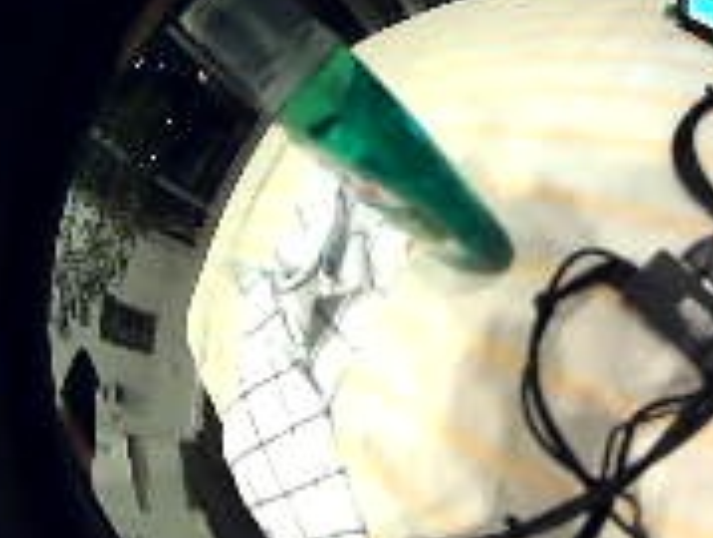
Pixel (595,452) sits 11.3 cm from the camera.
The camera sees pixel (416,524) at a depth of 19.1 cm.
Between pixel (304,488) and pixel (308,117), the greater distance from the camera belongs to pixel (304,488).
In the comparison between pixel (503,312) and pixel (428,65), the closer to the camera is pixel (503,312).
